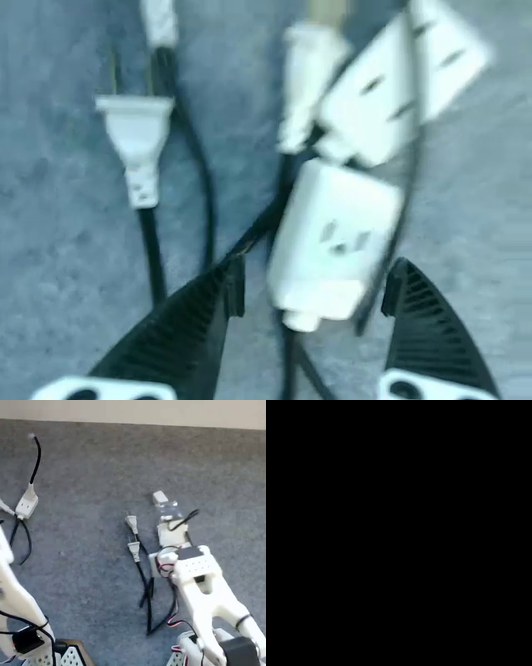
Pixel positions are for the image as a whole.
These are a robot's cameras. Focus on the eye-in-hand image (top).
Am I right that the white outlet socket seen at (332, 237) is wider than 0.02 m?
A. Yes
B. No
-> A
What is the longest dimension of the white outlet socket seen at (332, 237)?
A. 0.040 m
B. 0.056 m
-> B
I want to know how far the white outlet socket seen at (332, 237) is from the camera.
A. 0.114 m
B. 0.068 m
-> A
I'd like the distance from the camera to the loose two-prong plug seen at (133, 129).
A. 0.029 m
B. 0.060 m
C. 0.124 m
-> C
